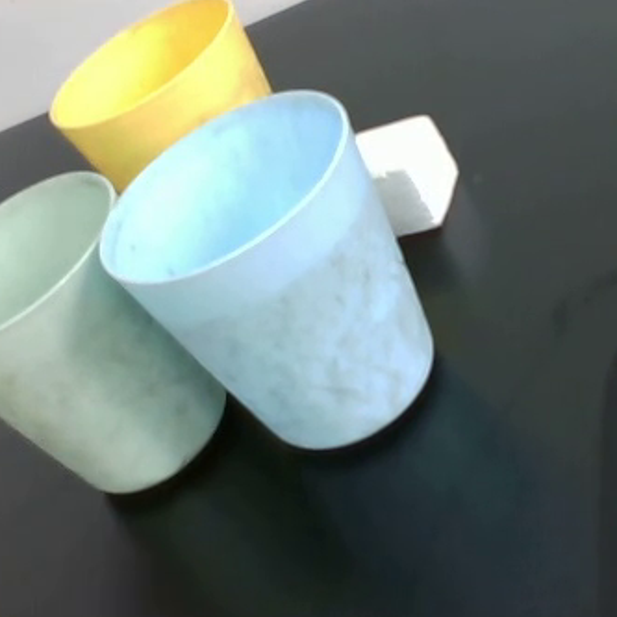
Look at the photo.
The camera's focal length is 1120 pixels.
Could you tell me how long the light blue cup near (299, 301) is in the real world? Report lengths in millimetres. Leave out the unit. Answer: 100
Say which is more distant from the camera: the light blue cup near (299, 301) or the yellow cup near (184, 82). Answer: yellow cup
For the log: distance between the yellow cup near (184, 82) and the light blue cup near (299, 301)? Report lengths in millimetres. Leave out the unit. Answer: 133
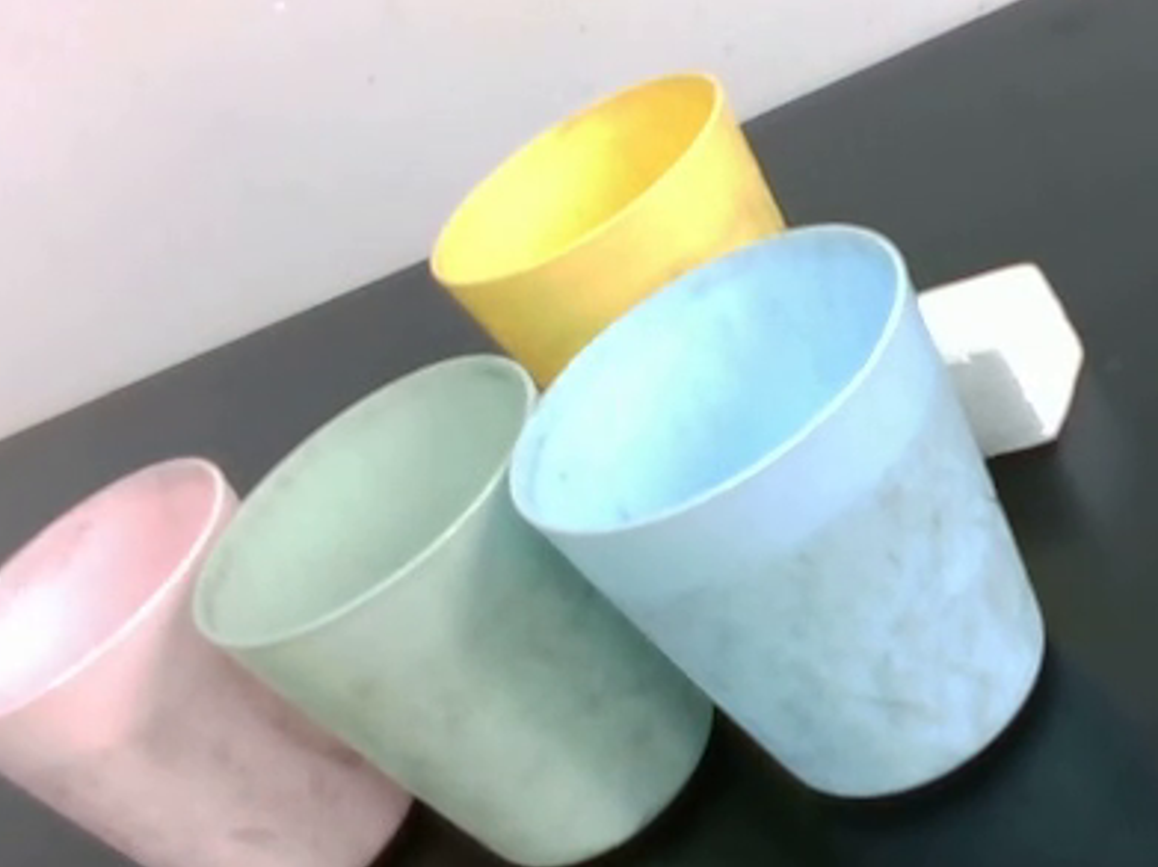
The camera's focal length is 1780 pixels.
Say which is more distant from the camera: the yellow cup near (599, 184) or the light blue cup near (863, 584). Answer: yellow cup
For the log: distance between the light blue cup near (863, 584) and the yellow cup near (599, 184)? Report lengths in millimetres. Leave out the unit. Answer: 207
